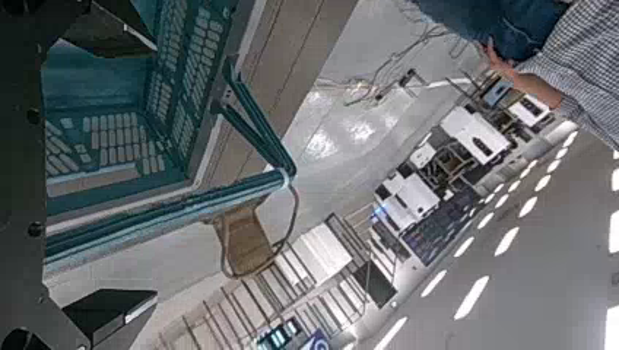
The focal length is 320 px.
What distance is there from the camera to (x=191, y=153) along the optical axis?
37.4 centimetres

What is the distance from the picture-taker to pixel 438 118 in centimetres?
549.8

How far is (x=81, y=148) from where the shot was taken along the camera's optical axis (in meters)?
0.356

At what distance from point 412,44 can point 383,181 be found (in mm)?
4476

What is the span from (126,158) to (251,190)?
225mm

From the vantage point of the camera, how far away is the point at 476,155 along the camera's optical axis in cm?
540.2

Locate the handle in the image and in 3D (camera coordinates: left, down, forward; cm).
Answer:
(161, 215), at (9.4, 2.3, 19.8)

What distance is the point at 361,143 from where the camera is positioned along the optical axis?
397.4 centimetres

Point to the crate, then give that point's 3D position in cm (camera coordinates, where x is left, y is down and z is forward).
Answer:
[124,110], at (25.0, -9.2, 42.2)

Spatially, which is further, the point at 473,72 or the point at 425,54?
the point at 473,72

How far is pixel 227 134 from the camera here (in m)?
0.626

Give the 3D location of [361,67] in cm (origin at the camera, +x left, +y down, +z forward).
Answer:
(-38.5, -86.0, 244.4)

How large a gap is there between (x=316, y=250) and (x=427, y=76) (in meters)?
3.409

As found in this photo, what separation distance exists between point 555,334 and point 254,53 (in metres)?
3.790

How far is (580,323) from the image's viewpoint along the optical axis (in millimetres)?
2847

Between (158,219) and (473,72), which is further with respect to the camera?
(473,72)

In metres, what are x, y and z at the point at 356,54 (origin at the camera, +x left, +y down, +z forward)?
(-0.329, -0.900, 2.287)

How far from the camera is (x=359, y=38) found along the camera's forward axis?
2.169m
